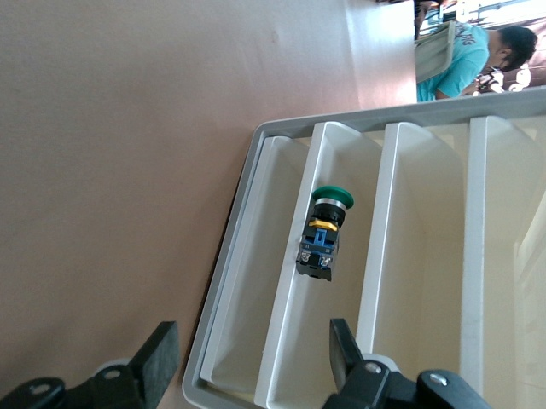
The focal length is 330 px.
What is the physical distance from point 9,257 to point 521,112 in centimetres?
36.1

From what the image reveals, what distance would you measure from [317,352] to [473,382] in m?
0.114

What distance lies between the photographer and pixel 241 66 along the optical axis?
34.1 centimetres

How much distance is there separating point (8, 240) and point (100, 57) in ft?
0.410

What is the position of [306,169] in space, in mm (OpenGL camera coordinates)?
(28, 36, -303)

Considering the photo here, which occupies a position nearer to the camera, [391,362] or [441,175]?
[391,362]

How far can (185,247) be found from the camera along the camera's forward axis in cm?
28.6

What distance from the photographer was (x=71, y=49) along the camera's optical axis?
7.77 inches

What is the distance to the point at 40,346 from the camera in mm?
190

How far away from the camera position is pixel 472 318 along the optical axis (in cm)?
22.1

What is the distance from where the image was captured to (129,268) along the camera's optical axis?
0.239 m

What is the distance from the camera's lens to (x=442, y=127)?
0.289 m

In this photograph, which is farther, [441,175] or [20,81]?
[441,175]

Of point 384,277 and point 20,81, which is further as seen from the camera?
point 384,277

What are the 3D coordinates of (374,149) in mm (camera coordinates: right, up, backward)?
(96, 58, -324)

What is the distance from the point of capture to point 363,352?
0.229 metres

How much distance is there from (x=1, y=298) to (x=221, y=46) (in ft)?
0.863

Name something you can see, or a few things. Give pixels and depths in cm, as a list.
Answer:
- button [322,230]: 27.4 cm
- open drawer [291,357]: 26.3 cm
